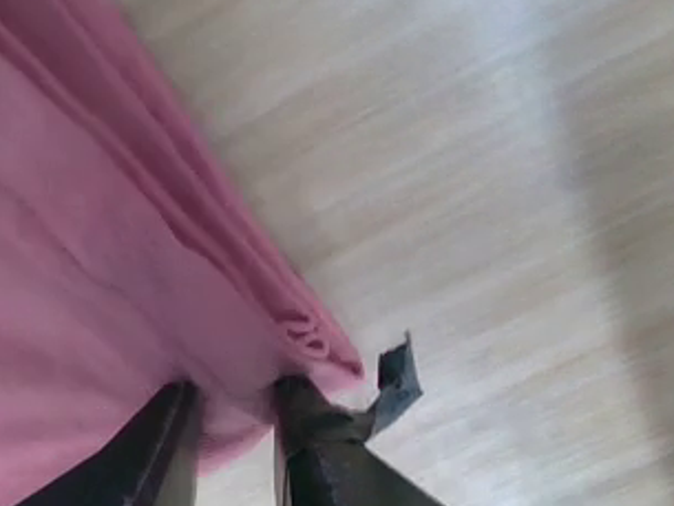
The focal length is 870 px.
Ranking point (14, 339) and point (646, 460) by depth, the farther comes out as point (646, 460).
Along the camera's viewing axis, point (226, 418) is 15.0 centimeters out.
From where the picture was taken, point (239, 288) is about 13.5 centimeters away.
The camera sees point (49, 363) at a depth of 14.0 centimeters.
